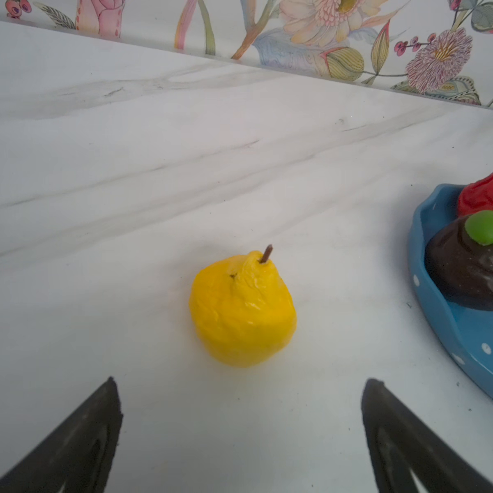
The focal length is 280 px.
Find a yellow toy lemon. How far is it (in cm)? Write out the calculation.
Location: (242, 310)
Endpoints: (196, 327), (290, 294)
Size in the image = sqrt((290 - 196)**2 + (327 - 294)**2) = 100 px
Real size ~ 4.7 cm
Depth = focal length * real size / size in the image = 280 * 4.7 / 100 = 13.2 cm
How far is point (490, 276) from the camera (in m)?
0.162
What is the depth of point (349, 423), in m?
0.151
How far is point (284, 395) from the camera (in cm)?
15.0
